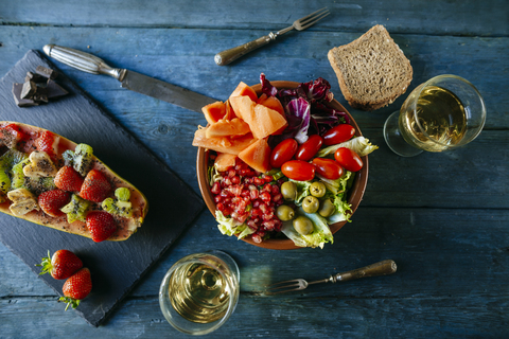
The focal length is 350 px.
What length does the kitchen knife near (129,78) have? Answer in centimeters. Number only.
25.1

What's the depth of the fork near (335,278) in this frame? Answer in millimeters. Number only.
477

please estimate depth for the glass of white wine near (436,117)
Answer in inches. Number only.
18.2

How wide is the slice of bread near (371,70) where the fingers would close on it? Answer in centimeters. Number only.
9.9

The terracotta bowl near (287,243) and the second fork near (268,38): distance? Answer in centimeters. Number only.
28.7

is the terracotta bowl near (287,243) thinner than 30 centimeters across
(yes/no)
Yes

